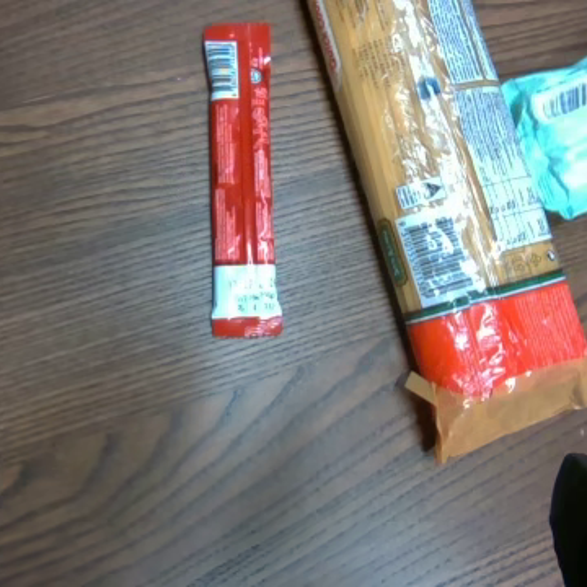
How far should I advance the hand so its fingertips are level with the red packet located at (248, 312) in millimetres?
150
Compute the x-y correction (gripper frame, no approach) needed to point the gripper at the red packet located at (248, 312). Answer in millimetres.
left 8, down 45
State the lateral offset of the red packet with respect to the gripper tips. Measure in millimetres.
left 8
